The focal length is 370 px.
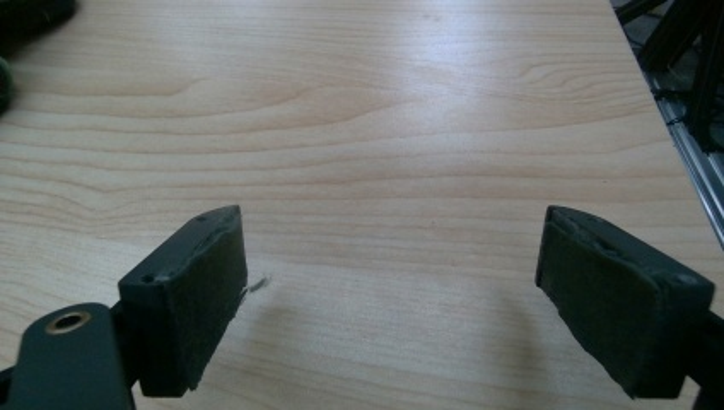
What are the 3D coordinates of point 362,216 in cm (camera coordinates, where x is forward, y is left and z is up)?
(12.8, -0.1, -0.4)

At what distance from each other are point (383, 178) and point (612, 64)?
5.05 inches

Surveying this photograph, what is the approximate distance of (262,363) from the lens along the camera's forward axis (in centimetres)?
10.1

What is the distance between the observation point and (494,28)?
19.0 cm

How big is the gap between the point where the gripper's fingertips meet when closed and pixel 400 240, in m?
0.012

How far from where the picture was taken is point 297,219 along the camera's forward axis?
0.127 m

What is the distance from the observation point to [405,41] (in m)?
0.184

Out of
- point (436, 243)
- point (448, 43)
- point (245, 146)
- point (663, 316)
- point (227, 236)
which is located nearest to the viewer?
point (663, 316)

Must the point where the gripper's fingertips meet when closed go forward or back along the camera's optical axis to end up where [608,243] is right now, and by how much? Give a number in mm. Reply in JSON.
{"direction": "back", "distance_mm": 41}

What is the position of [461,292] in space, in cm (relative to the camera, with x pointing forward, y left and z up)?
(11.2, -3.0, -2.7)

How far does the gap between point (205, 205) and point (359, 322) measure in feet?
0.224

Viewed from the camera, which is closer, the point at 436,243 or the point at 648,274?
the point at 648,274

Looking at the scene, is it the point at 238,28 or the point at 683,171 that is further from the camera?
the point at 238,28

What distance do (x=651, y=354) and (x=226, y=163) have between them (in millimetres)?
135

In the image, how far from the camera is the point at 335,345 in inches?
4.08

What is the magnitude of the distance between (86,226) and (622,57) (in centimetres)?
23.7

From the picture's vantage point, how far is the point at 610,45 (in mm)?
180

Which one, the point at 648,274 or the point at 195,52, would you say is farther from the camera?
the point at 195,52

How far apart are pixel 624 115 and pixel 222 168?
6.45 inches

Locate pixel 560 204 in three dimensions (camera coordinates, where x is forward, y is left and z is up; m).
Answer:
(0.129, -0.070, 0.000)

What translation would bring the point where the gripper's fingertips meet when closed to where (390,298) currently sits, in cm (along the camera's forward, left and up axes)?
(-0.1, 0.0, -2.1)

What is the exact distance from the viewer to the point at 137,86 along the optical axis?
16.9 centimetres

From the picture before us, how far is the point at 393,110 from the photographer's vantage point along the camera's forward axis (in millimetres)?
157

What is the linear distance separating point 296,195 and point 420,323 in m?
0.061

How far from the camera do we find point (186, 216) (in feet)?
0.424

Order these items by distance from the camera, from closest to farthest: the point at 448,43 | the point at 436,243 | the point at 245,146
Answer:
the point at 436,243, the point at 245,146, the point at 448,43

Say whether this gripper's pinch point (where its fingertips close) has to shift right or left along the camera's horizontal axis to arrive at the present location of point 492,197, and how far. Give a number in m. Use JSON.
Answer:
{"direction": "right", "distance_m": 0.038}
